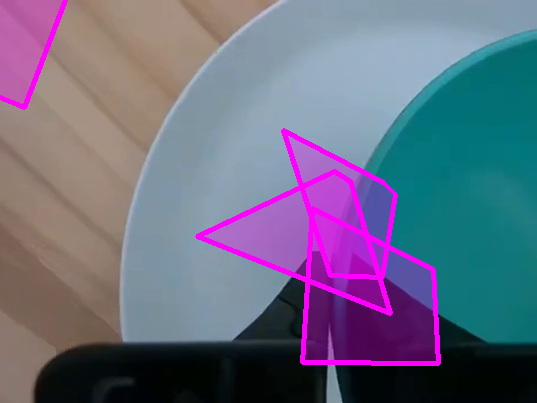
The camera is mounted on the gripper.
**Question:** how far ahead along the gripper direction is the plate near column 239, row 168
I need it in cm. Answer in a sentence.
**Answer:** The forward distance from the fingertips along the tool axis to the plate near column 239, row 168 is 5.7 cm.

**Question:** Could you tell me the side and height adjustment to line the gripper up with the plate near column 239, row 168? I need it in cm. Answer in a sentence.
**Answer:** Aligning the claw with the plate near column 239, row 168 in the end effector's frame takes 3.8 cm left and 1.5 cm up.

